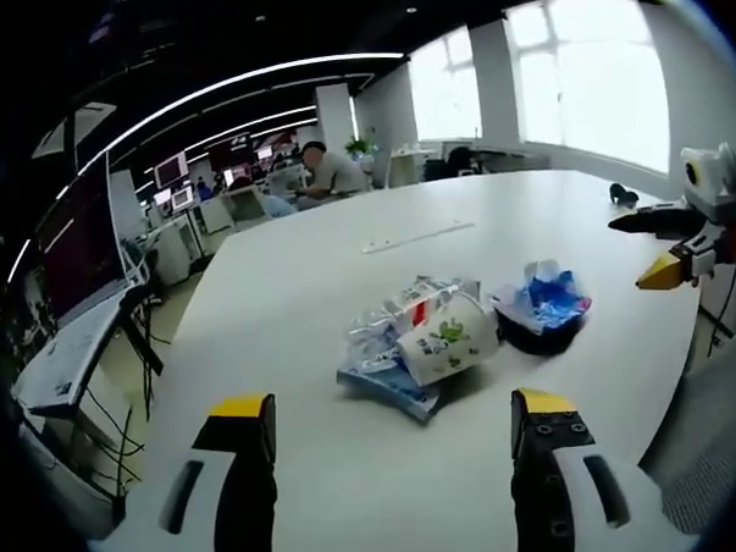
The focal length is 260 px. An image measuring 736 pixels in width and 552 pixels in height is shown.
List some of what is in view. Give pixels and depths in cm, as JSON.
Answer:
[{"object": "blue wrapper", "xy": [543, 297], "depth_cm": 27.3}, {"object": "white table", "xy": [337, 266], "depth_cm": 52.5}, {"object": "flat blue packet", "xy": [391, 382], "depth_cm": 24.3}, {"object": "paper cup", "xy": [452, 340], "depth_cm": 21.5}, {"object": "thin pale strip", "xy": [415, 236], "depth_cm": 59.6}, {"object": "black bowl", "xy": [533, 330], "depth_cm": 23.6}]

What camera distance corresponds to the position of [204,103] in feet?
11.080

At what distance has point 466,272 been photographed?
1.381ft

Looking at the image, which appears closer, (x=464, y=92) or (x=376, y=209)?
(x=376, y=209)

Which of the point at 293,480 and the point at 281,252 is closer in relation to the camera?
the point at 293,480

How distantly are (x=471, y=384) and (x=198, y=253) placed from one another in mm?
3745

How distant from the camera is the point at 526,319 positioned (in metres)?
0.246

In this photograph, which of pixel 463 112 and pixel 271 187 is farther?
pixel 463 112

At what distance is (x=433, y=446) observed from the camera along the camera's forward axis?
187 millimetres

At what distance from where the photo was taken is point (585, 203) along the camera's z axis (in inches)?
26.68

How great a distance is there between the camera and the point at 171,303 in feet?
7.687

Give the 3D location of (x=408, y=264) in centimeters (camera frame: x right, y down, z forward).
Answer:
(7.6, -2.2, 48.4)

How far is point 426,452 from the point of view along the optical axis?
0.183m

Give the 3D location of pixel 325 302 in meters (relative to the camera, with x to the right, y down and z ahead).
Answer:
(-0.070, 0.043, 0.422)

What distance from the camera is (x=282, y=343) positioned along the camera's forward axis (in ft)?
1.144

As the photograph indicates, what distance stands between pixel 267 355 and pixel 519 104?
124.59 inches

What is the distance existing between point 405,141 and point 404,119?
461 millimetres

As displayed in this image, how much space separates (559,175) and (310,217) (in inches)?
56.09
